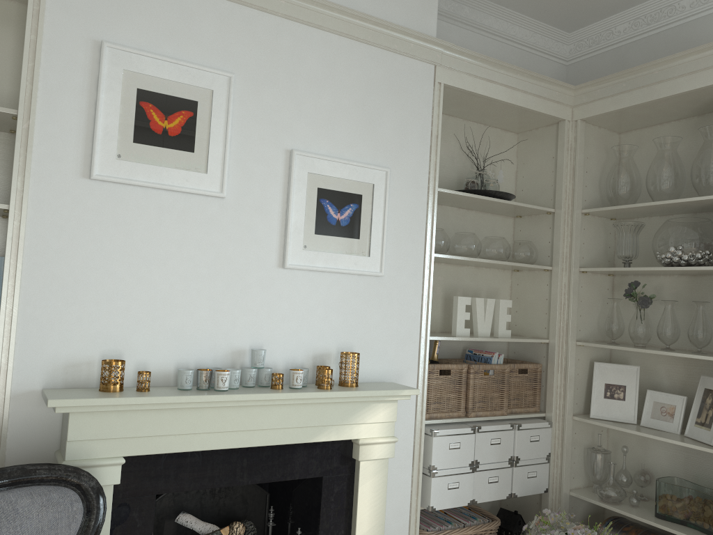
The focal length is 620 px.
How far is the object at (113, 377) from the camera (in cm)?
213.8
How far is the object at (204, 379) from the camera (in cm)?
228.6
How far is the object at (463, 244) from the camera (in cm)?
331.2
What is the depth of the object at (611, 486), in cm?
324.0
